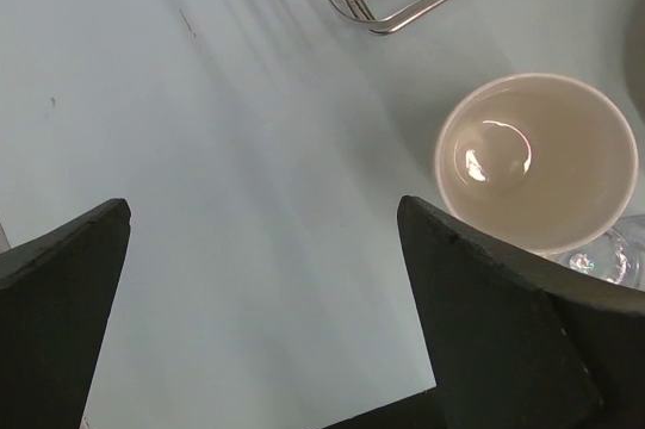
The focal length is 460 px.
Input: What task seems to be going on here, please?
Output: Possibly handling items on a tabletop
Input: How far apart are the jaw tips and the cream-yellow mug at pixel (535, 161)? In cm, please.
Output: 20 centimeters.
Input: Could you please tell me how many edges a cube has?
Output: Twelve edges
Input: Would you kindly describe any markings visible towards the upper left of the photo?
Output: There are a couple of small, dark marks, one of them a thin short line.
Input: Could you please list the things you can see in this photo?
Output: There is a cream cup-like vessel, part of a clear shiny object, a bent metal wire item, part of a dark round-edged object and two dark gripper fingers, all over a pale flat surface.
